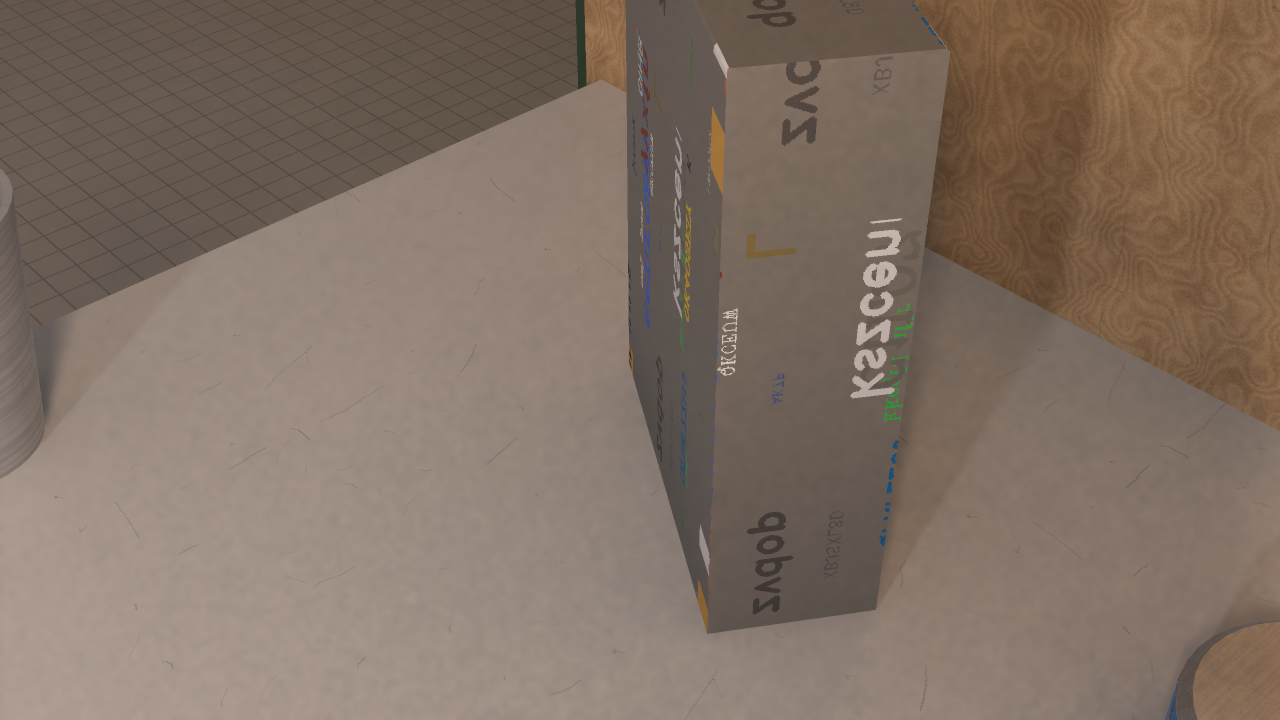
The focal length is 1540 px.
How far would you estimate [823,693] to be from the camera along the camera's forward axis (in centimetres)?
50.5

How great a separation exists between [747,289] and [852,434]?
0.07 meters

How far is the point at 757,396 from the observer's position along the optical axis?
46.2cm

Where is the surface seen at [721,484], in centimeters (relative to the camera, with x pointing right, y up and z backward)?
(2.5, -3.9, -48.2)

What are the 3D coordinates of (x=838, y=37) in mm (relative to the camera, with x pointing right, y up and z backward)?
(52, 85, -407)

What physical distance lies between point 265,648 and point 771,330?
209mm

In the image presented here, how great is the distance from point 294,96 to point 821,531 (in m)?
2.33

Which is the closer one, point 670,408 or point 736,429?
point 736,429

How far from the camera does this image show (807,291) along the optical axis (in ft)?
1.45

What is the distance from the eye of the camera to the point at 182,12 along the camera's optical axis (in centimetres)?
293.6

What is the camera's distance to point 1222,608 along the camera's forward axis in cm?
53.4

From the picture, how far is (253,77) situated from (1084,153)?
7.606 ft

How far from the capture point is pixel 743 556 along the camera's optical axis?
50.4 cm

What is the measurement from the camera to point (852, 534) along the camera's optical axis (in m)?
0.51

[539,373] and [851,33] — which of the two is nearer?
[851,33]

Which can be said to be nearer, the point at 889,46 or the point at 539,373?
the point at 889,46

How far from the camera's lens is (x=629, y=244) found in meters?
0.60
